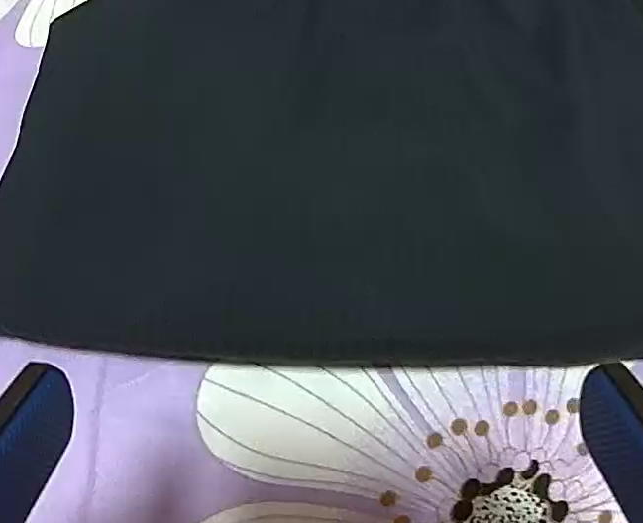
[request] What's the depth to the dark navy skirt located at x=460, y=142? I need it in centimetres.
[reply] 27.2 centimetres
[request] What's the distance between the dark navy skirt located at x=460, y=142 and the spot at pixel x=443, y=504? I need it in centimetres.
[reply] 16.0 centimetres
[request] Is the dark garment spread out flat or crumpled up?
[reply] The dark garment is spread out flat.
[request] Which one is more distant from the lens: the spot at pixel x=560, y=486 or the spot at pixel x=162, y=79?
[reply] the spot at pixel x=162, y=79
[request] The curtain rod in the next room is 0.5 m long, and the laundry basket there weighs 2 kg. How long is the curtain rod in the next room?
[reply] The curtain rod is 0.5 m long.
[request] Let me know the depth of the spot at pixel x=443, y=504. I need it in centimetres.
[reply] 20.3 centimetres
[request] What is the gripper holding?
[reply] Nothing, it is empty.
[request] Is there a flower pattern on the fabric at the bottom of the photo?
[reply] Yes, there is a large flower printed on it.
